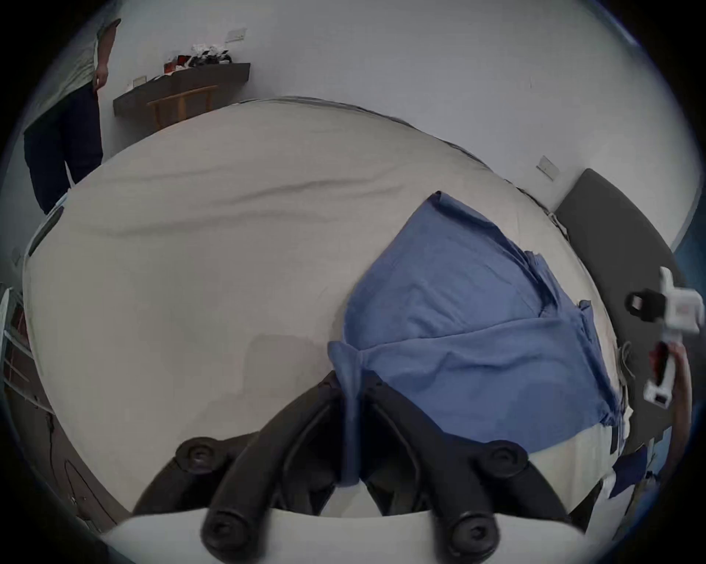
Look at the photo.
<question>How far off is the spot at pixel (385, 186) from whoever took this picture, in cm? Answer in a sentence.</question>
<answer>The estimated depth of the spot at pixel (385, 186) from the camera is 33.3 centimeters.</answer>
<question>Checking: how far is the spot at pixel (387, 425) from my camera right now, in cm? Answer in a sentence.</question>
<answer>The spot at pixel (387, 425) is at a depth of 6.5 centimeters.</answer>
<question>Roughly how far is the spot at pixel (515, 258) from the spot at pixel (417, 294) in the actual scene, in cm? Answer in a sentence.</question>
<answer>As the crow flies, the spot at pixel (515, 258) to the spot at pixel (417, 294) is 25.0 centimeters.</answer>
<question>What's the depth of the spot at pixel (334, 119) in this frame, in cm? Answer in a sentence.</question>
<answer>In this image, the depth of the spot at pixel (334, 119) is roughly 59.3 centimeters.</answer>
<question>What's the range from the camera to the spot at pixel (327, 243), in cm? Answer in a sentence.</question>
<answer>In this image, the depth of the spot at pixel (327, 243) is roughly 21.9 centimeters.</answer>
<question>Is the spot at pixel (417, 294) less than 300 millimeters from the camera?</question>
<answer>Yes.</answer>
